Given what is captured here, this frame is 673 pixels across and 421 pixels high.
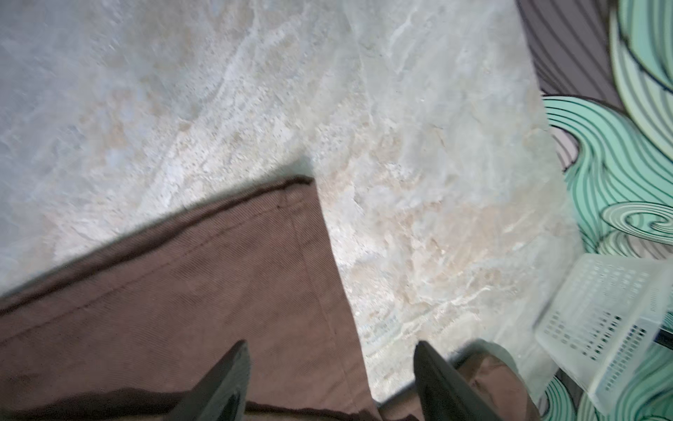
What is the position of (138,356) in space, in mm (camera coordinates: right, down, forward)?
(-127, 86, 154)

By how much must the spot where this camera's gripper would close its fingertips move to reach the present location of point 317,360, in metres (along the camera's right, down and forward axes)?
(-0.013, 0.080, 0.135)

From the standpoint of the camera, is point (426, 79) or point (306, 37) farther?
point (426, 79)

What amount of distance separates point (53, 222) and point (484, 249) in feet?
1.324

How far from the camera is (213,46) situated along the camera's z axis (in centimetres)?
13.1

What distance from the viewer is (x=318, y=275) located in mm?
203

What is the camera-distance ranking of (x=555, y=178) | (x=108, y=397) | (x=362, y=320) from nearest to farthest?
(x=108, y=397) → (x=362, y=320) → (x=555, y=178)

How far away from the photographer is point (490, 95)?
0.242m

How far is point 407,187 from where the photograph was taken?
0.224m

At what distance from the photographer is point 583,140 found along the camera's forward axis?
33.0cm

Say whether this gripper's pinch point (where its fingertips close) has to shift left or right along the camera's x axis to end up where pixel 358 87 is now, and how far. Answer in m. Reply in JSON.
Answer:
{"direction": "right", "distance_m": 0.021}

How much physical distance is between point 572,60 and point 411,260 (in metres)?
0.274

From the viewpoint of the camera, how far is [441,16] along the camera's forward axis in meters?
0.192

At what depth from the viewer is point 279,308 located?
195 millimetres

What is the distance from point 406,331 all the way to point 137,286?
268 mm

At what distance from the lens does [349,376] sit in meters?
0.256

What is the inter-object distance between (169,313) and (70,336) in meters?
0.047

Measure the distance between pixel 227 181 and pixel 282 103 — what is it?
0.195 feet

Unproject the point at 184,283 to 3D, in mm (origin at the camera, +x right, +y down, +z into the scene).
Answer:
(-97, 42, 156)

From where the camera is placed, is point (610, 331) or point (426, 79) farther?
point (610, 331)

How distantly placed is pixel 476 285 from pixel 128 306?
38.1cm

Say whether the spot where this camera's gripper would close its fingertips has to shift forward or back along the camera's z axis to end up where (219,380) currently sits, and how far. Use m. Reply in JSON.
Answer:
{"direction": "back", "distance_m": 0.023}

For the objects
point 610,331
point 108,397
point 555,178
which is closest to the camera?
point 108,397

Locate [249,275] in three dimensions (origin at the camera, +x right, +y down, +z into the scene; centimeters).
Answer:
(-6.1, 4.1, 17.5)

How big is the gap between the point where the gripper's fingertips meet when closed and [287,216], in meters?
0.100

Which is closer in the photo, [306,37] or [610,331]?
[306,37]

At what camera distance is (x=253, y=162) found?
157mm
